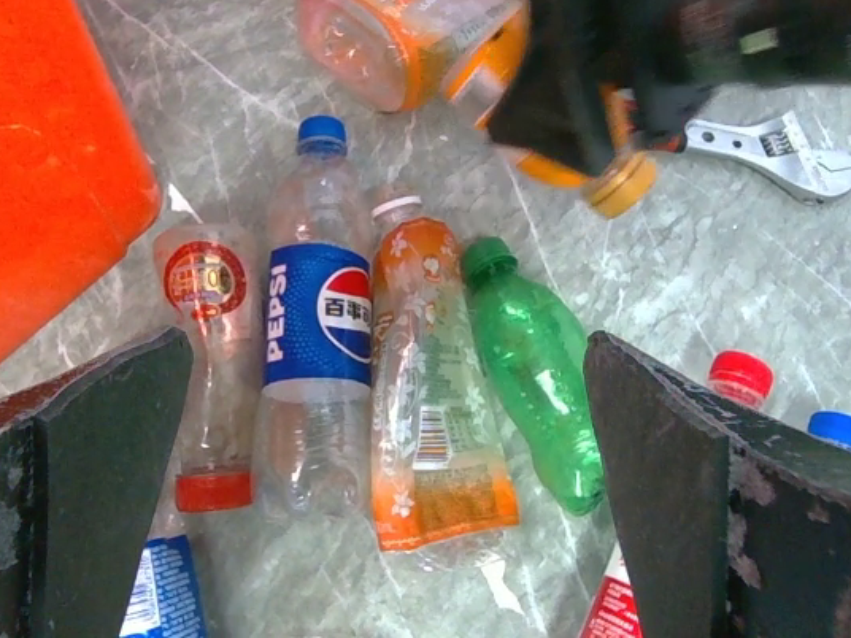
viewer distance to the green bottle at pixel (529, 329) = 36.7 cm
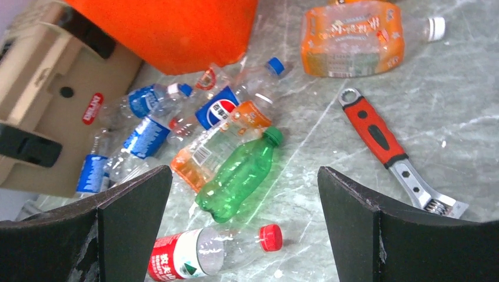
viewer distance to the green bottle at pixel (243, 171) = 35.7 cm
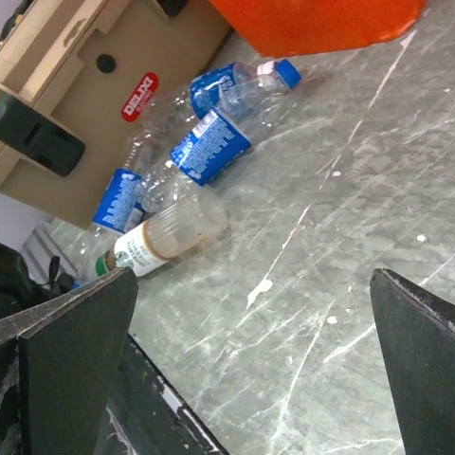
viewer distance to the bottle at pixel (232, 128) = 45.7 cm
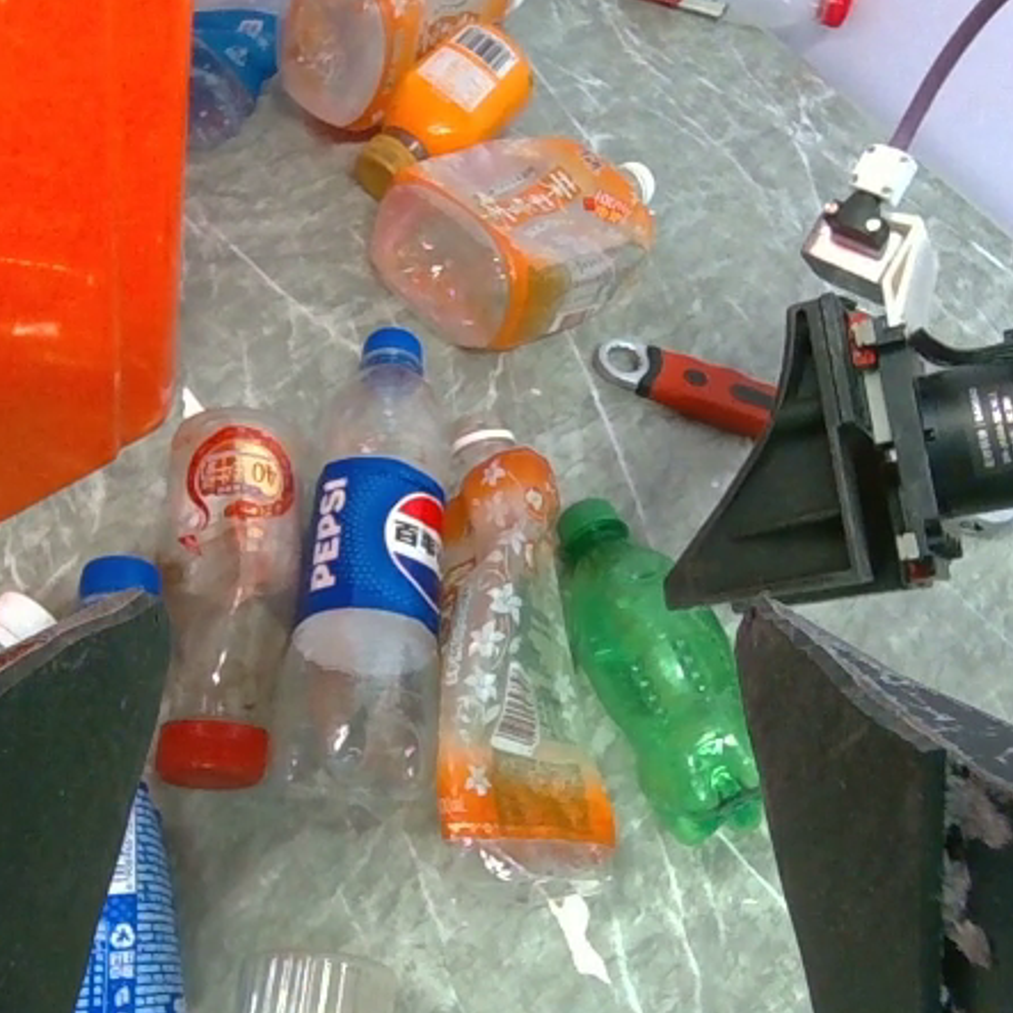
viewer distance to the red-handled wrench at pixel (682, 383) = 54.6 cm
